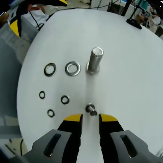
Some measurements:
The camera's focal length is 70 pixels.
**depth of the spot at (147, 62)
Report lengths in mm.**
around 165 mm

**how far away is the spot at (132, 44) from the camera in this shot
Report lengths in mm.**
around 182 mm

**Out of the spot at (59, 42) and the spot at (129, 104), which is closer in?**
the spot at (129, 104)

